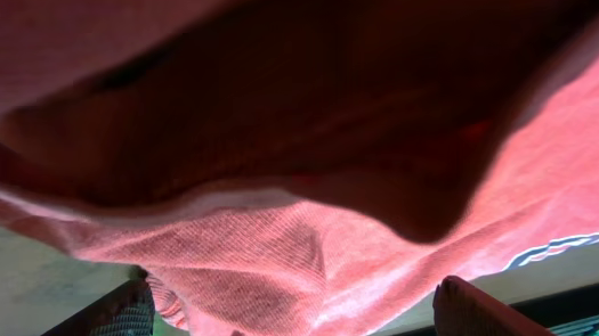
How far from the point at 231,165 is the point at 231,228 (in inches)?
0.66

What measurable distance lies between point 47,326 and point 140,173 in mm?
120

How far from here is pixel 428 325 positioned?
0.274 m

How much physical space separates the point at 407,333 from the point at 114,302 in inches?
9.96

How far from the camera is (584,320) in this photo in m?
0.283

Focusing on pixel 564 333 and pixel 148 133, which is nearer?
pixel 148 133

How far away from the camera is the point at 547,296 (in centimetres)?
28.6

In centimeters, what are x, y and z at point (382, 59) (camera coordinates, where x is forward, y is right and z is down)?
(8.5, 1.9, -2.5)

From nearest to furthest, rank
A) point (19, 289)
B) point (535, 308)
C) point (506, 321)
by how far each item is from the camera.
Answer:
point (506, 321), point (19, 289), point (535, 308)

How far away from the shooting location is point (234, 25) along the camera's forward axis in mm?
77

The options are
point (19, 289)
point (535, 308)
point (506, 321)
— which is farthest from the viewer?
point (535, 308)

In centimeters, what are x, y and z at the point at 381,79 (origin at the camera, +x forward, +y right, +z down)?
(8.6, 1.9, -2.1)

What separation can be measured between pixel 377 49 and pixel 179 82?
44 mm

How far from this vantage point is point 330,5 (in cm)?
7.8

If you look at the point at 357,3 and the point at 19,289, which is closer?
the point at 357,3

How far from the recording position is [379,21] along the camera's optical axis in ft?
0.262

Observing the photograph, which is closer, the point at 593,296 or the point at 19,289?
the point at 19,289

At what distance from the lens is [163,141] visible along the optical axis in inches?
3.32

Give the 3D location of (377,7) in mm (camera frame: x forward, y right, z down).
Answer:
(78, 16, -34)

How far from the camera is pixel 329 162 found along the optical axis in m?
0.089

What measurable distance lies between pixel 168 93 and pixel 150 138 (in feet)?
0.037

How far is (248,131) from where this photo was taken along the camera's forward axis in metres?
0.085
